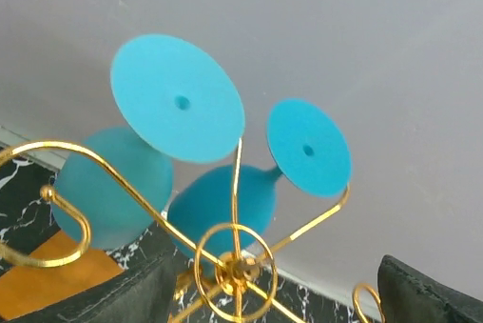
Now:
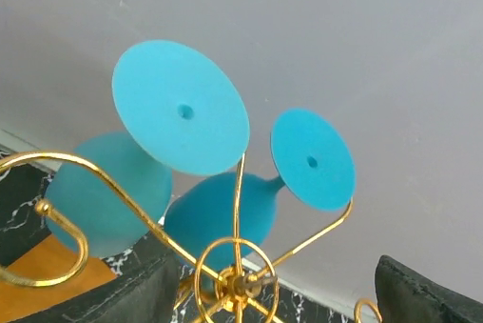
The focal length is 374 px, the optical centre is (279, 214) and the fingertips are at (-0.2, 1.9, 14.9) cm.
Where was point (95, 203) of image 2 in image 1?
[99, 195]
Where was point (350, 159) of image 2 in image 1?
[346, 147]
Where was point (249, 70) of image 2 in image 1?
[247, 65]
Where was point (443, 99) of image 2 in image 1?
[438, 88]
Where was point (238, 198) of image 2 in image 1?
[235, 184]
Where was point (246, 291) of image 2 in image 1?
[244, 273]
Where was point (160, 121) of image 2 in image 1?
[158, 112]
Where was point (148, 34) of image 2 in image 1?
[145, 31]
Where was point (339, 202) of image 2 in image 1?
[336, 188]
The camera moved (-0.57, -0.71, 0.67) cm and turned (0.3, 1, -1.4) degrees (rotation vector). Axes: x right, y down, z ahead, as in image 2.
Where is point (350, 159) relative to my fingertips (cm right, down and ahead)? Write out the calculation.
Match in image 1: (346, 147)
Lens distortion: small
Corrected for the turn = (346, 147) rotated by (-0.3, -1, 1.4) degrees = (341, 151)
Disparity in x = 341 - 350 = -9 px, too small to triangulate
Depth by eye ≈ 26.9 cm
Right of the camera = (x - centre x) · depth / focal length = (350 - 279) · 26.9 / 374 = 5.1 cm
Down from the camera = (y - centre y) · depth / focal length = (159 - 214) · 26.9 / 374 = -4.0 cm
Offset = (right, down, depth) - fingertips = (5.1, -4.0, 26.9) - (-0.2, 1.9, 14.9) = (5.3, -5.9, 12.0) cm
Would the fingertips close on that exact spot? no
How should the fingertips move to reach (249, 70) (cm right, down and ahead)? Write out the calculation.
Match in image 1: (247, 65)
Lens distortion: small
Corrected for the turn = (247, 65) rotated by (-0.3, -1, 1.4) degrees = (244, 66)
Disparity in x = 244 - 249 = -5 px, too small to triangulate
Depth by eye ≈ 33.9 cm
Right of the camera = (x - centre x) · depth / focal length = (249 - 279) · 33.9 / 374 = -2.7 cm
Down from the camera = (y - centre y) · depth / focal length = (70 - 214) · 33.9 / 374 = -13.1 cm
Offset = (right, down, depth) - fingertips = (-2.7, -13.1, 33.9) - (-0.2, 1.9, 14.9) = (-2.5, -15.0, 19.0) cm
Would the fingertips close on that exact spot? no
